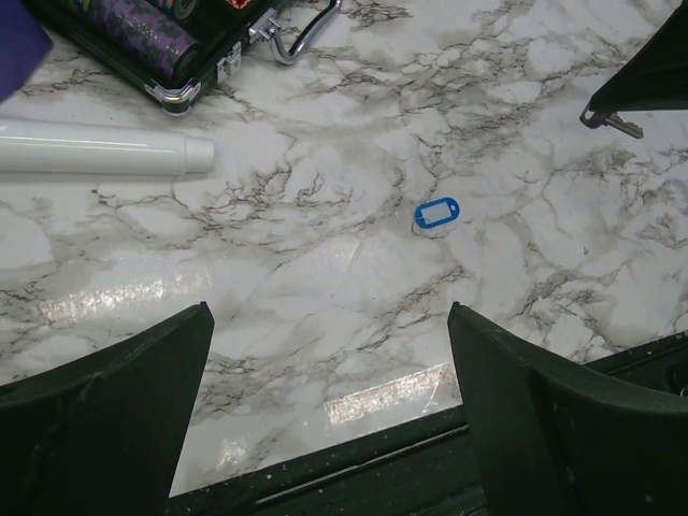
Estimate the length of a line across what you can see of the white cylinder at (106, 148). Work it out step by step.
Physical size ≈ 3.2 cm
Endpoints: (105, 173), (108, 127)
Size in the image = √((108 - 105)² + (173 - 127)²) = 46 px
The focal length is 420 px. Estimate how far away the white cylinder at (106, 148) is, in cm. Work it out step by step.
Depth = focal length · physical size / size in the image = 420 · 3.2 / 46 = 29.2 cm
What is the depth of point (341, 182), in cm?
36.6
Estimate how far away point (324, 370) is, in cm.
33.2
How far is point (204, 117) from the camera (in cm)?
33.8
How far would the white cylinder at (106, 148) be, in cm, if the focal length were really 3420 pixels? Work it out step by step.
Depth = focal length · physical size / size in the image = 3420 · 3.2 / 46 = 237.9 cm
